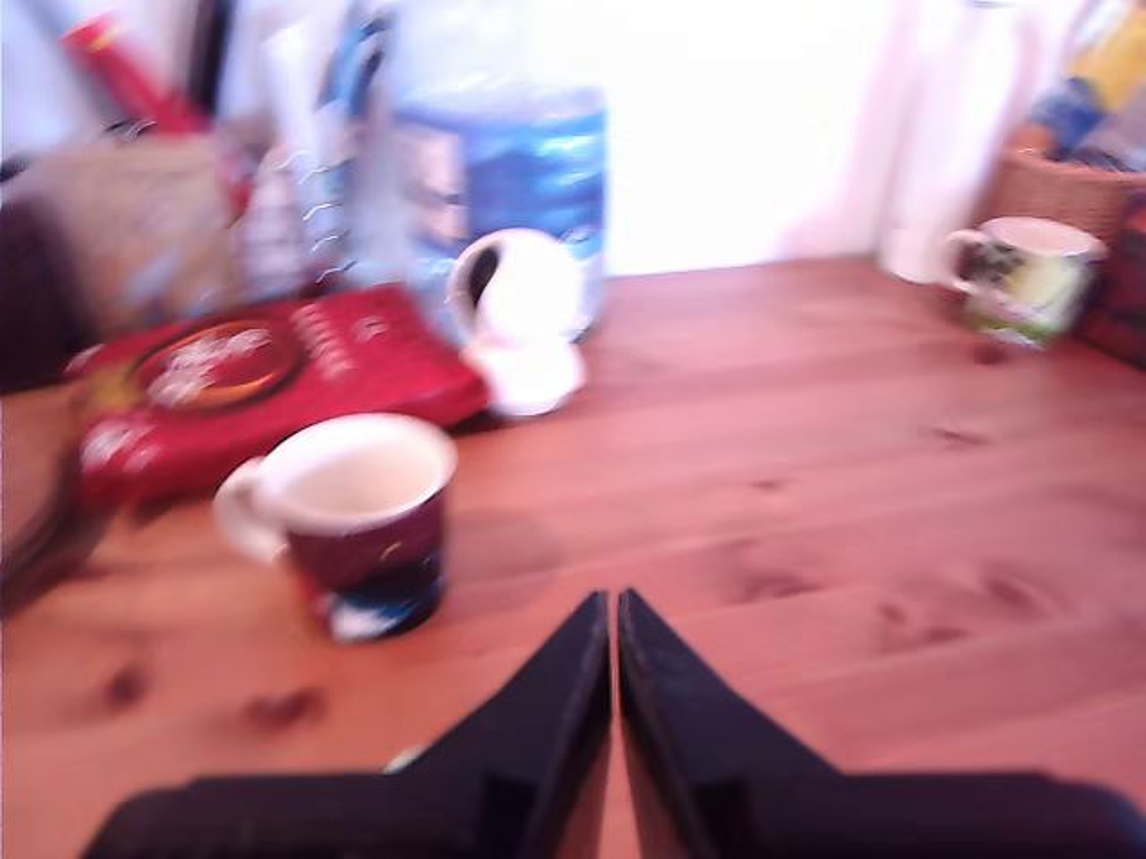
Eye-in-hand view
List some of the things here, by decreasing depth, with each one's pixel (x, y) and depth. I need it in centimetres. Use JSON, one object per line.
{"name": "wicker basket", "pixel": [1026, 183], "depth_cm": 68.4}
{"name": "green floral mug", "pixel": [1028, 281], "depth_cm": 63.4}
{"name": "large blue water bottle", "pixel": [493, 133], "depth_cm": 52.3}
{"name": "red food package", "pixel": [167, 410], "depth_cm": 46.1}
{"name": "dark red mug", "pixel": [355, 501], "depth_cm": 40.2}

